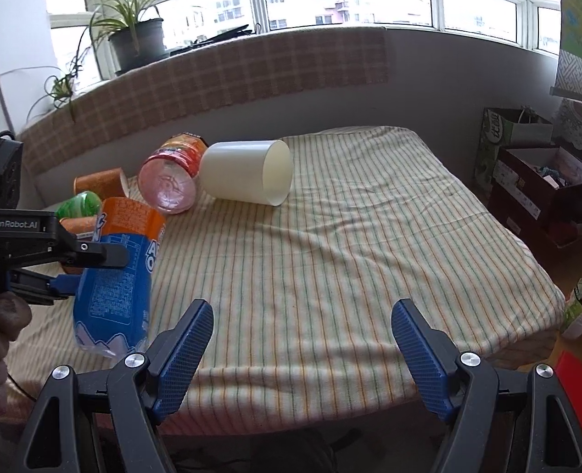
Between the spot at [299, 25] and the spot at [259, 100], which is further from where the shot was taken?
the spot at [299, 25]
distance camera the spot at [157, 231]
21.8 cm
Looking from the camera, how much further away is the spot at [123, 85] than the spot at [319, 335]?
25.3 cm
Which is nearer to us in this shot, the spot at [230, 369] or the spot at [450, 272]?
the spot at [230, 369]
